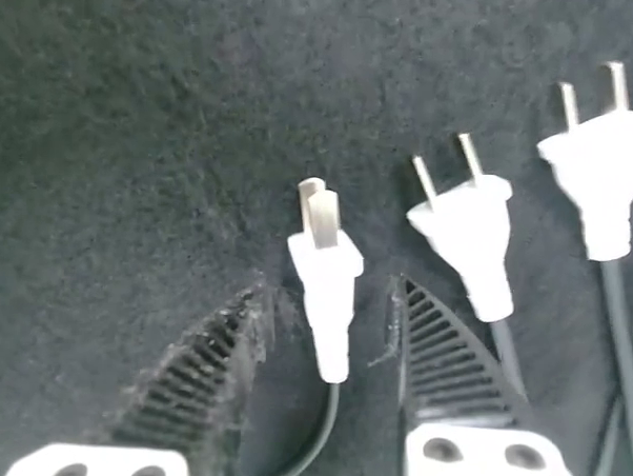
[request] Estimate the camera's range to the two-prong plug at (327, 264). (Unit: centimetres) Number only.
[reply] 11
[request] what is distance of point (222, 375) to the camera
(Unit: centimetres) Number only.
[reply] 10
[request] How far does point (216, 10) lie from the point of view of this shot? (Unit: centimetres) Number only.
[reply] 11
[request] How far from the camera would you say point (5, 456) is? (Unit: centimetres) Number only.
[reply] 13
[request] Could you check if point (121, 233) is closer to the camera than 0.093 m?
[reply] nope
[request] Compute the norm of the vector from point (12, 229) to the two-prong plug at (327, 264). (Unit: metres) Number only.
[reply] 0.07
